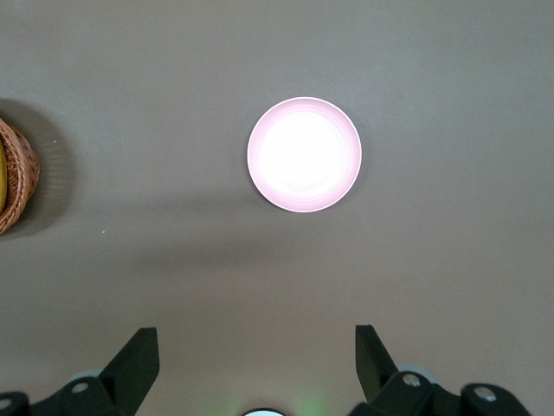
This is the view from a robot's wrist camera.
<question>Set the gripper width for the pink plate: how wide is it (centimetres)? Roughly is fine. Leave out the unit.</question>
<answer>20</answer>
